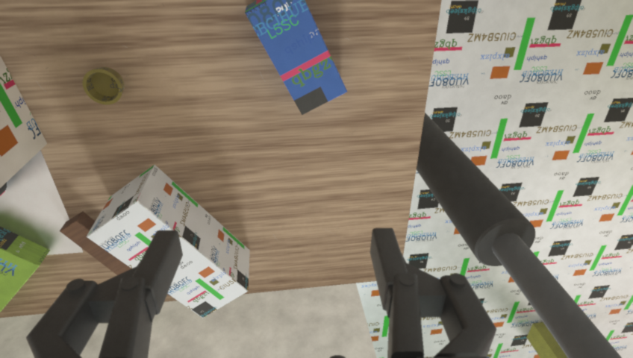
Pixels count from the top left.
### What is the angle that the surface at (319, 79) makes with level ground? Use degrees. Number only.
0

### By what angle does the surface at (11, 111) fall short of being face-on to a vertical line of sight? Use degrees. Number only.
90

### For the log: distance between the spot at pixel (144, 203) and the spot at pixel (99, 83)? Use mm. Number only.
127

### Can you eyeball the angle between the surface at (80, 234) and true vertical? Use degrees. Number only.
90

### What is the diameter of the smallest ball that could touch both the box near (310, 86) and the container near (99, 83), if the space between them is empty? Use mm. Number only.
142

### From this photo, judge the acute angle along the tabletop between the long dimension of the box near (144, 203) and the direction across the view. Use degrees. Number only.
56

